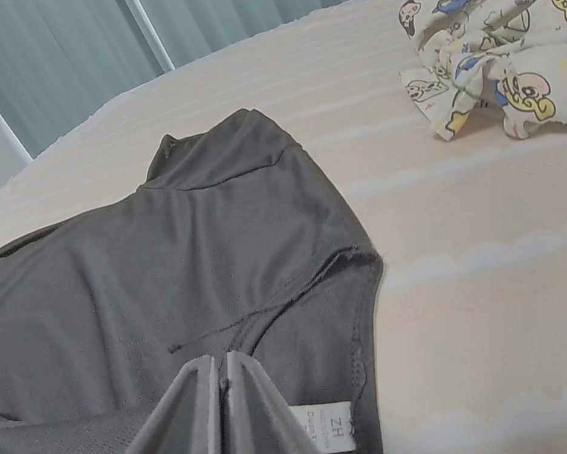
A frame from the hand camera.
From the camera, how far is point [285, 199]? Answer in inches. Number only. 9.0
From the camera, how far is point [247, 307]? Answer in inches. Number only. 6.7
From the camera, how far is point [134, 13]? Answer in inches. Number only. 50.7
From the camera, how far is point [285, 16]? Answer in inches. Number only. 51.5
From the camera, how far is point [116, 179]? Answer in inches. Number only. 15.8
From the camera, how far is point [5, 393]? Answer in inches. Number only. 6.1
